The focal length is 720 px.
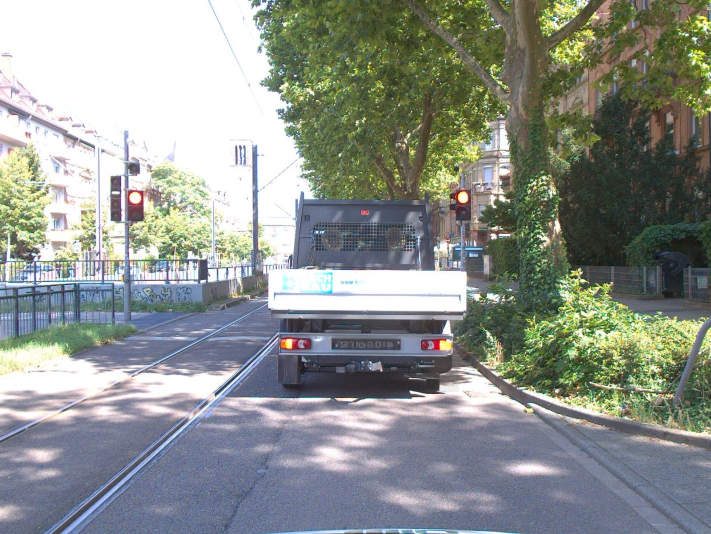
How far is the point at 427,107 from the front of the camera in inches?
1130

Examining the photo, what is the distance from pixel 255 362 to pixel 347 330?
8.34 ft

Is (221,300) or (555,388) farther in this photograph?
(221,300)

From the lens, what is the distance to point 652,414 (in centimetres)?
638

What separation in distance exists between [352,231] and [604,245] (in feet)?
63.2

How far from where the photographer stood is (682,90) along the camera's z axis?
43.5 feet

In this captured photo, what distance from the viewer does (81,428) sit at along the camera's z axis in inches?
261

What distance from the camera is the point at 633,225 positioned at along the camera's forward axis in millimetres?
26313

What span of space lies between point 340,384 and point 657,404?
11.5 feet

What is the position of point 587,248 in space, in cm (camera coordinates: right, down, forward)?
(920, -69, 2833)

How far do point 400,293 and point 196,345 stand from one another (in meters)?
6.52

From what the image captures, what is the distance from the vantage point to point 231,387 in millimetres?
8873

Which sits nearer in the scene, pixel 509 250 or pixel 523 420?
pixel 523 420

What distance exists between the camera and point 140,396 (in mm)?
8075

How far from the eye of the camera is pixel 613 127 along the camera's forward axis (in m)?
27.6

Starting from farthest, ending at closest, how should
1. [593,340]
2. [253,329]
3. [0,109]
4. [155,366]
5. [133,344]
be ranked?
1. [0,109]
2. [253,329]
3. [133,344]
4. [155,366]
5. [593,340]

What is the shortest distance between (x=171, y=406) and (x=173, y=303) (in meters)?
15.1

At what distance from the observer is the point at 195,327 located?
16.5m

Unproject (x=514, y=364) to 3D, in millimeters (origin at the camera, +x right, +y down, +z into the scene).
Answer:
(2006, 1165, 9039)

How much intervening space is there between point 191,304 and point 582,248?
1579 cm

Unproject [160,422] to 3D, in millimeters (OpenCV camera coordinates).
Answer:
(-1841, 1394, 6793)

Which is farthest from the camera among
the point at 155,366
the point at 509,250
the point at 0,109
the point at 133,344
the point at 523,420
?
the point at 0,109
